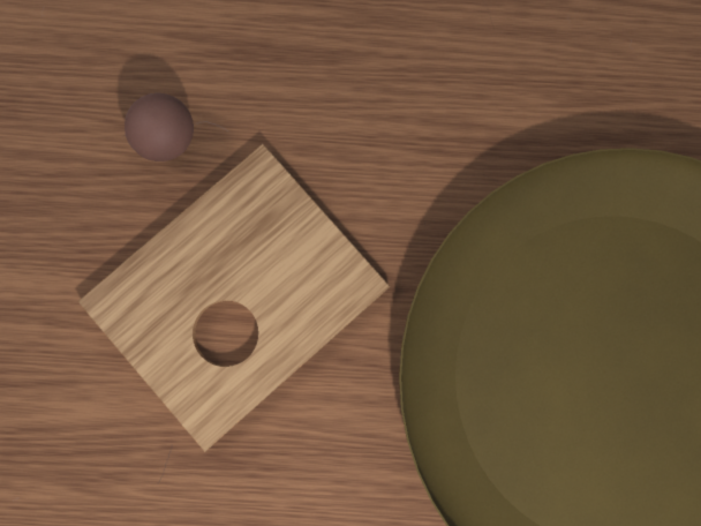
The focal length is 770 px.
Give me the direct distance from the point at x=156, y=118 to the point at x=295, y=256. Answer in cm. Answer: about 11 cm
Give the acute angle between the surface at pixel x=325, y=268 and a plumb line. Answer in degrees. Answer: about 90 degrees
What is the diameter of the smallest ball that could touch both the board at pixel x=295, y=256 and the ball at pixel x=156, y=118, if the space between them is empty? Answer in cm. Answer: about 3 cm
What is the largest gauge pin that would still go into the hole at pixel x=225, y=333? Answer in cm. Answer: about 4 cm
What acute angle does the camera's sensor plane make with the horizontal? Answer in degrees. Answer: about 6 degrees
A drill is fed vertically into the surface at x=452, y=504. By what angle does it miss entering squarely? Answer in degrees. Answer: about 35 degrees
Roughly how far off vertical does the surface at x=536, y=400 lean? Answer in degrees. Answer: about 90 degrees
